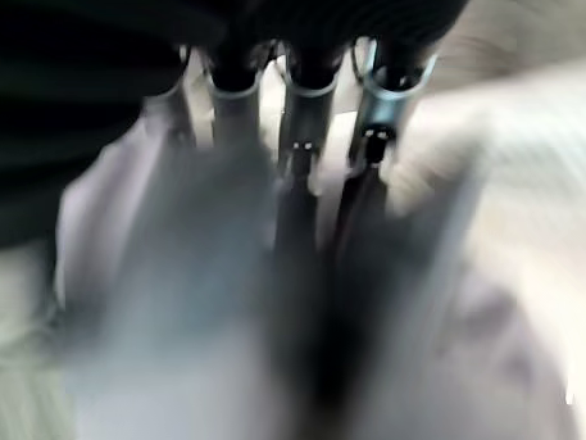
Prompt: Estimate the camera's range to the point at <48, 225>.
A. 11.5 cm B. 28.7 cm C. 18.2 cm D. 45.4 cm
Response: A

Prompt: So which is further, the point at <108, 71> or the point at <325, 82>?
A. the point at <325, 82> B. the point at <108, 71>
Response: A

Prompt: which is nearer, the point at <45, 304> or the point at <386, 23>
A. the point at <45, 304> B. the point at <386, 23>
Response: B

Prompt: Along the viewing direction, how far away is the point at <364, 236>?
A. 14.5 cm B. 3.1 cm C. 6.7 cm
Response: A

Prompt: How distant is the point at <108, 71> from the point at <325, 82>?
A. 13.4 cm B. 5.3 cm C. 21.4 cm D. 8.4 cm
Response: D

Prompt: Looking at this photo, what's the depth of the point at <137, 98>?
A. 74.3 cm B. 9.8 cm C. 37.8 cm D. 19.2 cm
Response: B

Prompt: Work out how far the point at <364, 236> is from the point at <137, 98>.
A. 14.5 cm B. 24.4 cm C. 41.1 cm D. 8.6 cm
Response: D

